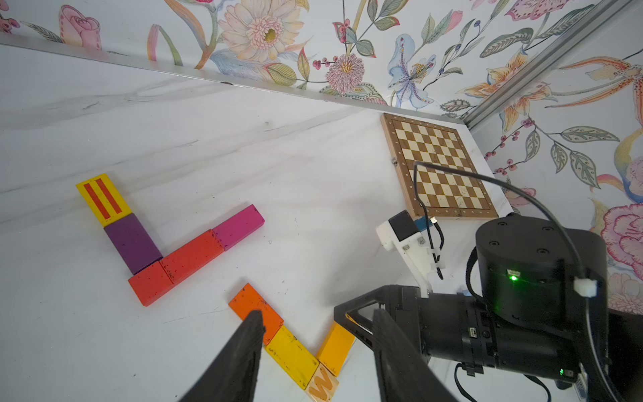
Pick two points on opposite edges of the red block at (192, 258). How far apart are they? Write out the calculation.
True span ≈ 3.0 cm
Edge pixels: (184, 244), (199, 268)
Span in the image = √((199 - 184)² + (268 - 244)²) = 28 px
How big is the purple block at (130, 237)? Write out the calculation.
True span ≈ 5.9 cm
Edge pixels: (118, 219), (148, 265)
Span in the image = √((148 - 118)² + (265 - 219)²) = 55 px
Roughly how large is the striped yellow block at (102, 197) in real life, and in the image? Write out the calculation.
True span ≈ 5.6 cm
Edge pixels: (90, 179), (117, 219)
Span in the image = √((117 - 90)² + (219 - 179)²) = 48 px
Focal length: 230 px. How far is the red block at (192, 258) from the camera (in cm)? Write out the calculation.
Depth = focal length · true span / span in the image = 230 · 3.0 / 28 = 24.6 cm
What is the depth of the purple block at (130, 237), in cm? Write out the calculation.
Depth = focal length · true span / span in the image = 230 · 5.9 / 55 = 24.7 cm
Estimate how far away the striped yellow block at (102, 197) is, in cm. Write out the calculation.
Depth = focal length · true span / span in the image = 230 · 5.6 / 48 = 26.8 cm
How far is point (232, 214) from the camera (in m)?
0.31
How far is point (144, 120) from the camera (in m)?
0.32
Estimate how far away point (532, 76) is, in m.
0.57
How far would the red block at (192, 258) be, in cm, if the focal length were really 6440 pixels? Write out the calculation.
Depth = focal length · true span / span in the image = 6440 · 3.0 / 28 = 690.0 cm
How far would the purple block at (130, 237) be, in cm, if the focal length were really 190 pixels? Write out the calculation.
Depth = focal length · true span / span in the image = 190 · 5.9 / 55 = 20.4 cm
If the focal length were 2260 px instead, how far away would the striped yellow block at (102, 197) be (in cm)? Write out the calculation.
Depth = focal length · true span / span in the image = 2260 · 5.6 / 48 = 263.7 cm
